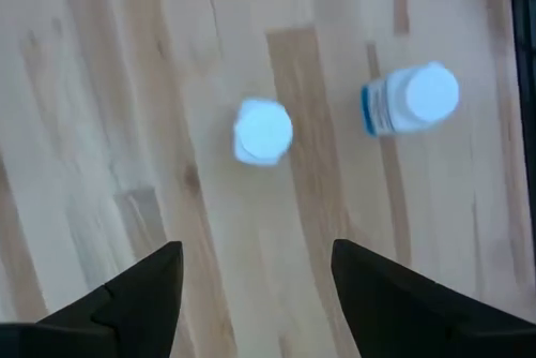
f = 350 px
> How much is the width of the white bottle at (x=409, y=100)?
49 mm
> Give the true size of the white bottle at (x=409, y=100) along its longest axis.
79 mm
> Where along the depth axis is the white bottle at (x=409, y=100), counting from the camera?
250 mm
